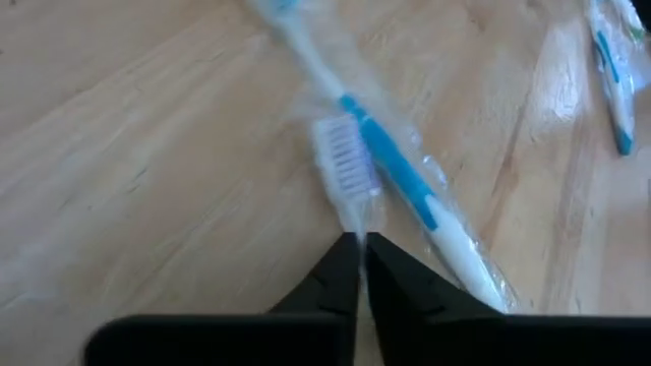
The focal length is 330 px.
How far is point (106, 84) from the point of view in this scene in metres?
0.073

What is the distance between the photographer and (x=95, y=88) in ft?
0.236

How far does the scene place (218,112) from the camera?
0.084 meters

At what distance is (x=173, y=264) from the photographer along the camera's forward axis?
0.240ft

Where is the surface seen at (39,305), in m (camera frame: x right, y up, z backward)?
(-0.055, -0.023, -0.062)

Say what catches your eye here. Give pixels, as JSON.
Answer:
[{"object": "blue-and-white toothbrush", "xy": [407, 188]}, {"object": "clear toothbrush", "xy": [345, 168]}]

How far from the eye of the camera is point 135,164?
2.92 inches

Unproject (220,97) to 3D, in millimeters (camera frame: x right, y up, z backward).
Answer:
(-28, 23, -85)

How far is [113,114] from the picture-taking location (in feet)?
0.239

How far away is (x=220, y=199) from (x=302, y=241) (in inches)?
0.95

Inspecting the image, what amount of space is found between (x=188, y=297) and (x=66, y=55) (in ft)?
0.197

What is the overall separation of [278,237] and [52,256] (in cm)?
4.7

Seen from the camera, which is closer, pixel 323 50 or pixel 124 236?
pixel 124 236

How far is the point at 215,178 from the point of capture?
0.267 feet

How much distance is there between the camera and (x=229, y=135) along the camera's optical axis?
0.278 feet
